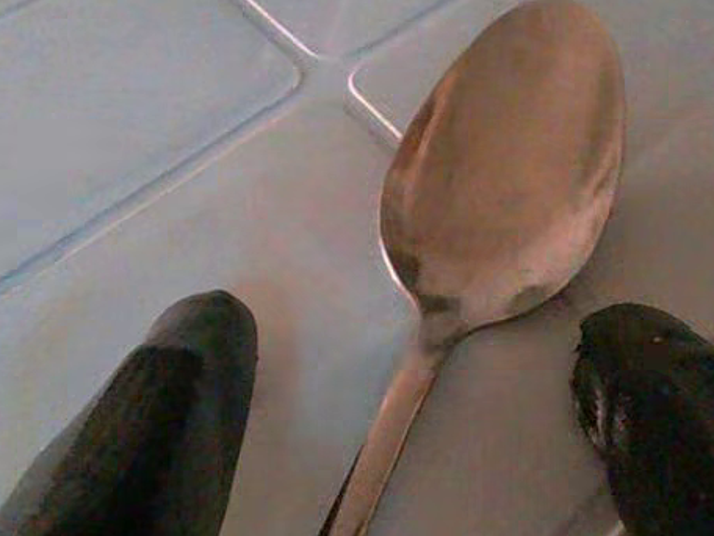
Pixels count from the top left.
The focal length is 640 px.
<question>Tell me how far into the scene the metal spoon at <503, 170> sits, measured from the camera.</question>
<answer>The depth is 110 mm.</answer>
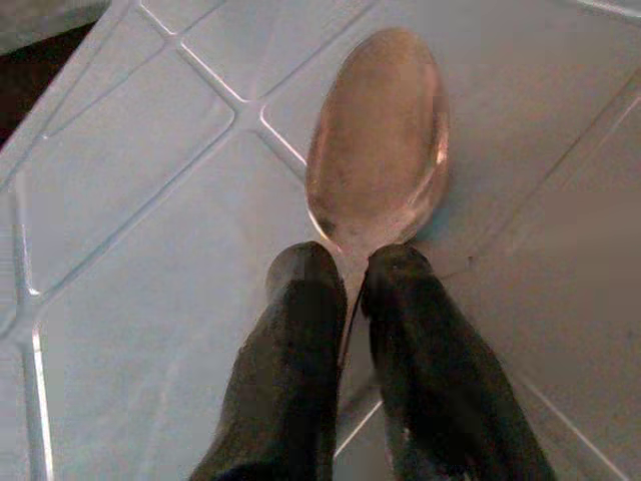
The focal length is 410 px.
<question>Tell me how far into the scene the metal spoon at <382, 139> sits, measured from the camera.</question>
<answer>The depth is 111 mm.</answer>
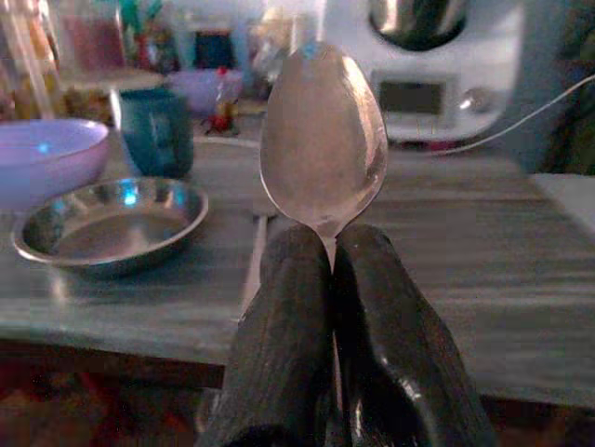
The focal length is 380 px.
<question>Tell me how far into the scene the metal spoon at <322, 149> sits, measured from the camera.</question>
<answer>The depth is 121 mm.</answer>
